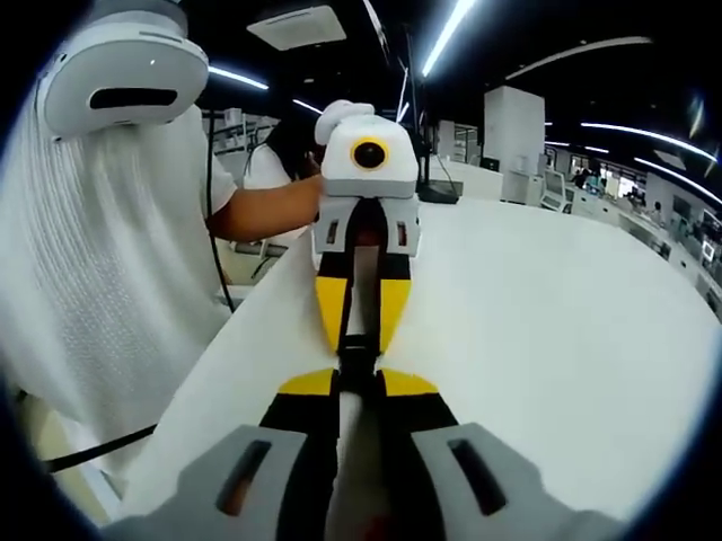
Estimate how far from the lens the surface at x=451, y=333 is. Round it. Don't use digits. -> Sixteen centimetres.
What's the 3D distance the surface at x=229, y=120 to the surface at x=424, y=342? Round it. Don't use digits. -> Six hundred twenty-six centimetres.
What's the camera depth reading for the surface at x=399, y=363? Round it. Don't use digits. -> Fourteen centimetres.
Distance from the surface at x=254, y=134 to the surface at x=426, y=295? Round it. Don't use digits. -> Five hundred ninety-nine centimetres.
